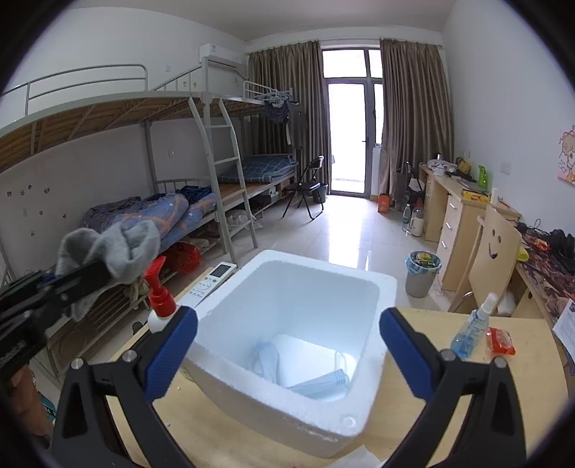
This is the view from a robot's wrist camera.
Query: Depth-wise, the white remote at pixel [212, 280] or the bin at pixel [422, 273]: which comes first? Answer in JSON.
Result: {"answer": "white remote"}
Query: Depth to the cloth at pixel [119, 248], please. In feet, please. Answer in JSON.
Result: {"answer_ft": 0.3}
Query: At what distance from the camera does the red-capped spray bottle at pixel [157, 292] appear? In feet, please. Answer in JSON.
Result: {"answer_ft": 0.7}
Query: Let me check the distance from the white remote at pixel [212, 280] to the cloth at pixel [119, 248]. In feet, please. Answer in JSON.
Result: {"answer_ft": 1.3}
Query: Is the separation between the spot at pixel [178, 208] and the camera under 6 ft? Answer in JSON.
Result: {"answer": true}
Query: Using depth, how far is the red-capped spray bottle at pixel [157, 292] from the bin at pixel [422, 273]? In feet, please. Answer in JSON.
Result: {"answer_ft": 5.0}
